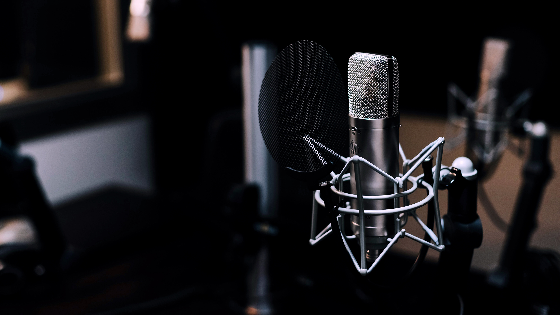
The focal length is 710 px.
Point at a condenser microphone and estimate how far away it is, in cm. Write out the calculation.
Location: (374, 143)
Edges: (373, 54), (374, 259)
Apparent size = sqrt((374 - 373)**2 + (259 - 54)**2) = 205 px
True size ~ 19.9 cm
Depth = focal length * true size / apparent size = 710 * 19.9 / 205 = 68.9 cm
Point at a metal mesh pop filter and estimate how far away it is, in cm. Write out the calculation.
Location: (303, 107)
Edges: (300, 41), (307, 170)
Apparent size = sqrt((307 - 300)**2 + (170 - 41)**2) = 129 px
True size ~ 12.6 cm
Depth = focal length * true size / apparent size = 710 * 12.6 / 129 = 69.3 cm
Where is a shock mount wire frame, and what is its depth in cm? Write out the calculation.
Location: (385, 212)
Edges: (309, 240), (439, 177)
Apparent size = sqrt((439 - 309)**2 + (240 - 177)**2) = 144 px
True size ~ 13.8 cm
Depth = focal length * true size / apparent size = 710 * 13.8 / 144 = 68.0 cm
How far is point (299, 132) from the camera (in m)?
0.696
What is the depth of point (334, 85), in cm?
68.8
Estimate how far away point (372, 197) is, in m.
0.670
